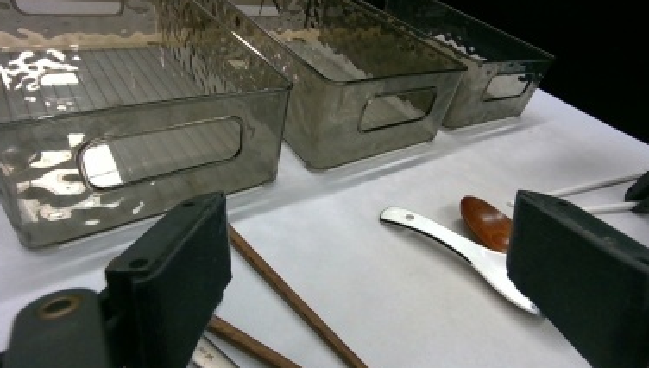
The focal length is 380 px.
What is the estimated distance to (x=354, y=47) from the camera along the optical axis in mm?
446

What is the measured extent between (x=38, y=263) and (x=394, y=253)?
196 millimetres

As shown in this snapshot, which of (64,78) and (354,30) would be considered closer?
(64,78)

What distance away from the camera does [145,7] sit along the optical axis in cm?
38.8

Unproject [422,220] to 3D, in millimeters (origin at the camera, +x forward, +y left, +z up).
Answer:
(253, -67, -25)

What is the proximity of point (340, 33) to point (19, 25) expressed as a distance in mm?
318

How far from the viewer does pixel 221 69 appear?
0.309m

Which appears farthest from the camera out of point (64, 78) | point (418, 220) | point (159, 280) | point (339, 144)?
point (64, 78)

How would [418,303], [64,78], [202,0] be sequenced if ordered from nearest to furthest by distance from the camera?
[418,303], [64,78], [202,0]

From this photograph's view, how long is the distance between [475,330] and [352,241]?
0.293 ft

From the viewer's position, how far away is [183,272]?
0.073 m

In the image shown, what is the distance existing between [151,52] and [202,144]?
170mm

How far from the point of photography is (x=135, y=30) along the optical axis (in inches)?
15.48

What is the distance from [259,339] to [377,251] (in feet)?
0.307

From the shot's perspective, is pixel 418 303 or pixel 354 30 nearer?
pixel 418 303

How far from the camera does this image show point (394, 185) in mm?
300

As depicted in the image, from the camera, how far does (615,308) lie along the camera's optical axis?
6.5cm

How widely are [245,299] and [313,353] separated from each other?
0.147 ft

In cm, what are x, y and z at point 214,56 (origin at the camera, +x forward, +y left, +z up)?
(31.2, 9.0, 10.5)

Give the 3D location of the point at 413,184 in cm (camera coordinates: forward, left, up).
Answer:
(30.7, -7.4, 0.0)

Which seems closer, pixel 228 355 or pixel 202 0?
pixel 228 355

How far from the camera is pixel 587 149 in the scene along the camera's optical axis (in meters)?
0.425

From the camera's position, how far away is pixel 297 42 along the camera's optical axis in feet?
1.643
